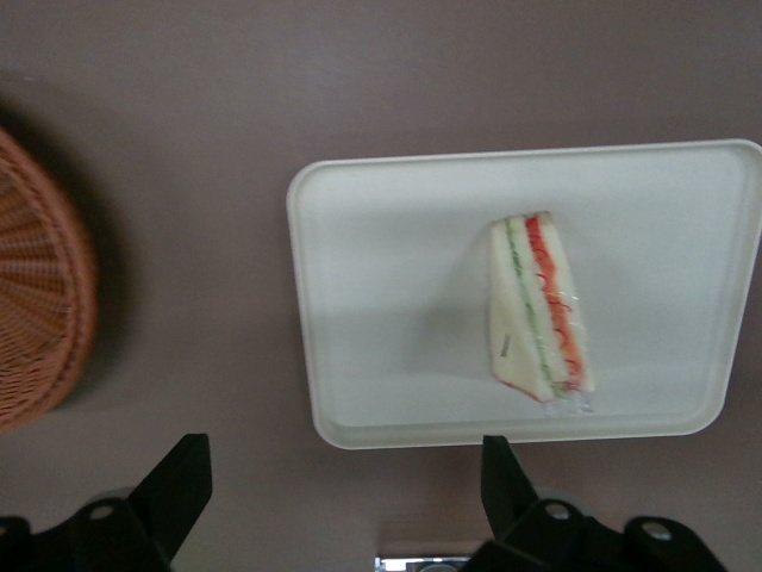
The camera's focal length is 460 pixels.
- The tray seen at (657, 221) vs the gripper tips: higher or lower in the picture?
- The tray seen at (657, 221) is higher in the picture.
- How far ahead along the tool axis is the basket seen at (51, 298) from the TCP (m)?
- About 0.231 meters.
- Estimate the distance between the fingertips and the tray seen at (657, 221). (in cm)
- I estimate 33.4 centimeters.
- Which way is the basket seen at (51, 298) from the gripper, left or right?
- That's left.
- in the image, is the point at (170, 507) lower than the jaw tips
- Yes.
